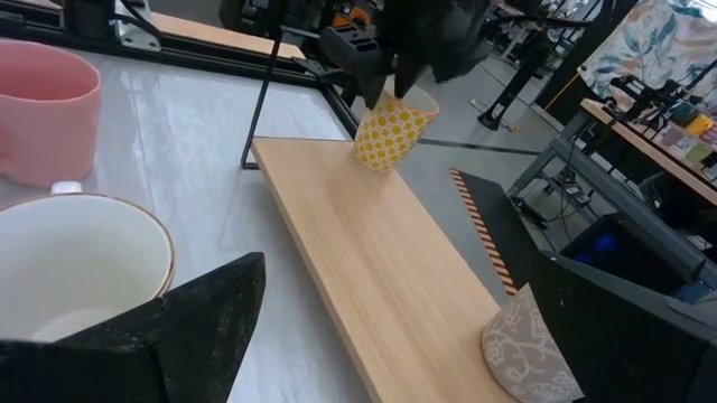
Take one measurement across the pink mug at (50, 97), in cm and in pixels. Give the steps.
Actual size ≈ 11.9 cm
Endpoints: (50, 47), (50, 186)
Apparent size = 186 − 47 = 139 px
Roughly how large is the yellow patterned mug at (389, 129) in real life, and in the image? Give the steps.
Actual size ≈ 12.6 cm
Endpoints: (365, 166), (418, 87)
Apparent size = √((418 − 365)² + (166 − 87)²) = 95 px
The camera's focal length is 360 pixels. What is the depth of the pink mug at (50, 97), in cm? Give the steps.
Depth = focal length × actual size / apparent size = 360 × 11.9 / 139 = 30.8 cm
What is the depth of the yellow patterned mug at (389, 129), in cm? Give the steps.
Depth = focal length × actual size / apparent size = 360 × 12.6 / 95 = 47.7 cm
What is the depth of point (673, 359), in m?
0.062
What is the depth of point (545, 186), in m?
2.870
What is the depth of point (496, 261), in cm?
204.0
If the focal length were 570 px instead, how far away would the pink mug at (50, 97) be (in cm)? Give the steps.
Depth = focal length × actual size / apparent size = 570 × 11.9 / 139 = 48.8 cm
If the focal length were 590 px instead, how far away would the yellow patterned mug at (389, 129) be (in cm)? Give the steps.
Depth = focal length × actual size / apparent size = 590 × 12.6 / 95 = 78.3 cm
